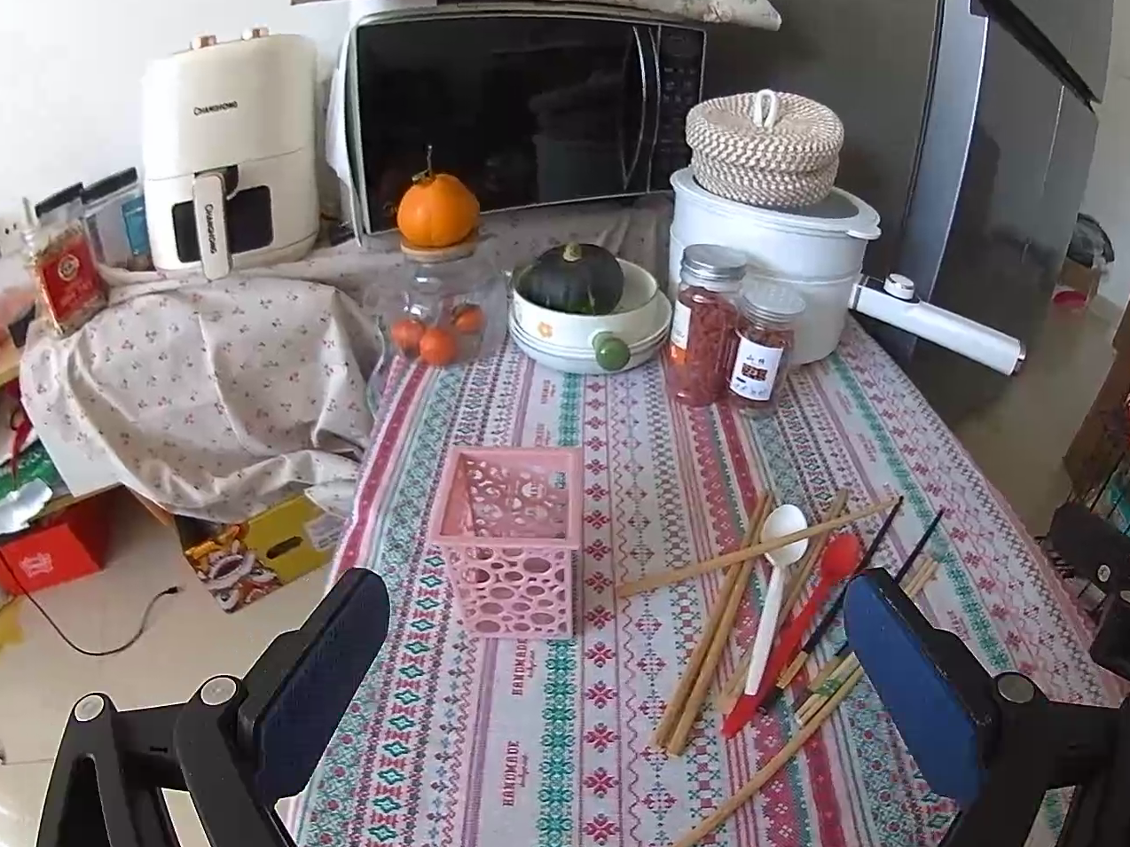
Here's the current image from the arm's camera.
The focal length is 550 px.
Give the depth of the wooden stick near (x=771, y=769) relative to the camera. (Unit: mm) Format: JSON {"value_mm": 247}
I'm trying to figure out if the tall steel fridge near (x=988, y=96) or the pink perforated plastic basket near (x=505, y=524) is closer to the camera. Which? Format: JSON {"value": "pink perforated plastic basket"}
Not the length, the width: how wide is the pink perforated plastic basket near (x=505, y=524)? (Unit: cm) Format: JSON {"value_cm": 7.5}
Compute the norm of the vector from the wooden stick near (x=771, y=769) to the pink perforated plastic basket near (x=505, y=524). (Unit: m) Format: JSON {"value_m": 0.226}
